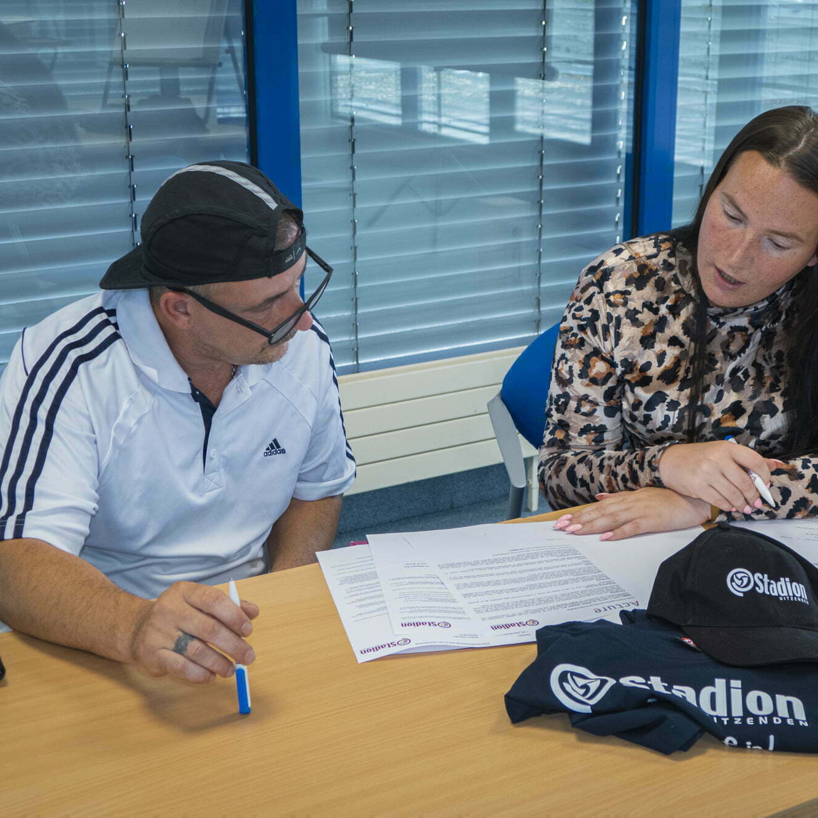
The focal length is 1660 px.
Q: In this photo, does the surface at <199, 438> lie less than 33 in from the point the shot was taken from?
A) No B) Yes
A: A
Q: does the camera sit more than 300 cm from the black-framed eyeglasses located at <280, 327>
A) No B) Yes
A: A
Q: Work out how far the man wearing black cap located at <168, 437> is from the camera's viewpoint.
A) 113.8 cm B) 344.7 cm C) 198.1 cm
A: C
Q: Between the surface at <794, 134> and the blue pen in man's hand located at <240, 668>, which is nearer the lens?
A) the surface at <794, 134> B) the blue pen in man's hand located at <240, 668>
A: B
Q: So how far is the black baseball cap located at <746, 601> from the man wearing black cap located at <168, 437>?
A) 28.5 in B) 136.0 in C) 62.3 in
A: A
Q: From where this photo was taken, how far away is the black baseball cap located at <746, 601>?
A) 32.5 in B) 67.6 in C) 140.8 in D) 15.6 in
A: B
